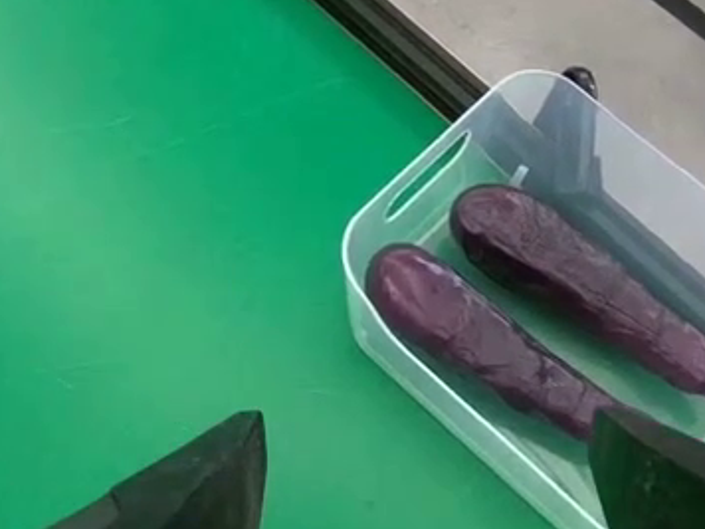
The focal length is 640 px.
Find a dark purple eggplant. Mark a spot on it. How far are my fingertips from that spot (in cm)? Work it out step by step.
Where the fingertips would meet: at (419, 444), depth ≈ 10.9 cm
Dark purple eggplant: at (523, 246), depth ≈ 29.9 cm
Ahead = object depth - fingertip depth = 29.9 - 10.9 = 19.0 cm
Right of the fingertips ≈ 6.8 cm
Down from the fingertips ≈ -6.0 cm
Distance = √(ahead² + right² + down²) = √(19.0² + 6.8² + (-6.0)²) = 21.1 cm
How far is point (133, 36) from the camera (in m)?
0.366
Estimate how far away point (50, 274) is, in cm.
31.8
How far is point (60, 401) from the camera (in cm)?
30.0
